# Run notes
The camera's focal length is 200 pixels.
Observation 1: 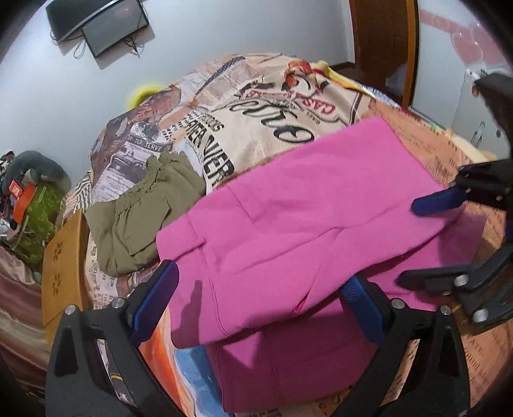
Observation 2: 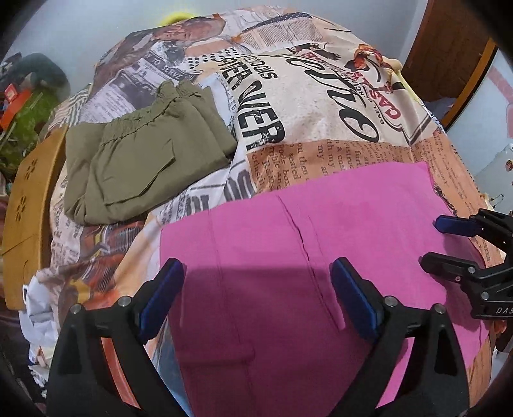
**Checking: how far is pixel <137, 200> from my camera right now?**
About 20.1 cm from the camera.

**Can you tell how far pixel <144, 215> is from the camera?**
The camera is 21.5 cm from pixel <144, 215>.

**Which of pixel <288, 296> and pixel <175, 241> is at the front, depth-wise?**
Pixel <288, 296> is closest.

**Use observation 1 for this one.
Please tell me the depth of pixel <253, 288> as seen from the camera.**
11.6 cm.

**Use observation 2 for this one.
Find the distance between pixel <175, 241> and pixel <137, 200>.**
11.3 cm

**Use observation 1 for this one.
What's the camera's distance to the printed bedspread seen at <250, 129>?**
Approximately 30.8 cm.

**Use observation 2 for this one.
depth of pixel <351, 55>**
About 29.0 cm from the camera.

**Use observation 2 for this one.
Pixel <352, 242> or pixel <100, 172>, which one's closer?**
Pixel <352, 242> is the nearer one.

